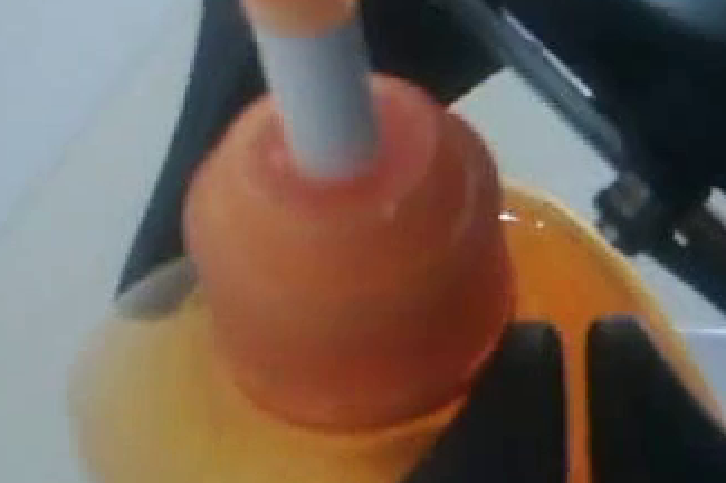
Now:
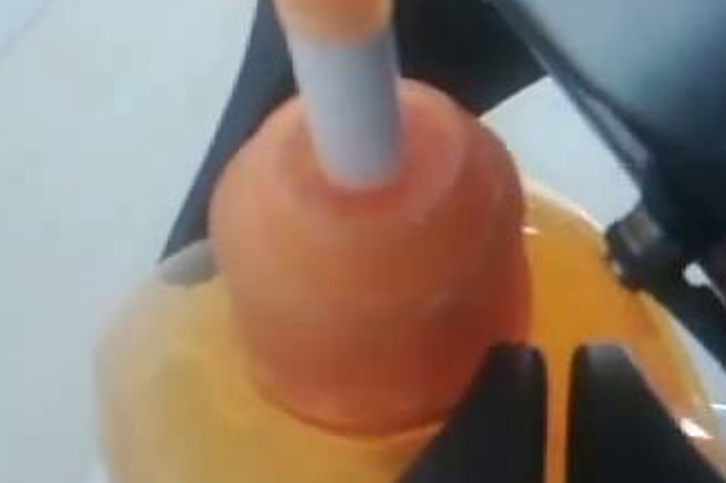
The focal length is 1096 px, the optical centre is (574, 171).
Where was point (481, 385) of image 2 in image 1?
on the gripper
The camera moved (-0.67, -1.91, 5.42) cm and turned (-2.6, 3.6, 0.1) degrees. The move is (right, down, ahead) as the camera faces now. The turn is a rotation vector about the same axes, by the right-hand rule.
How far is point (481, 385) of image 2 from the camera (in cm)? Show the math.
Match in image 1: it moves with the camera, so can't triangulate
Depth ≈ 10.4 cm
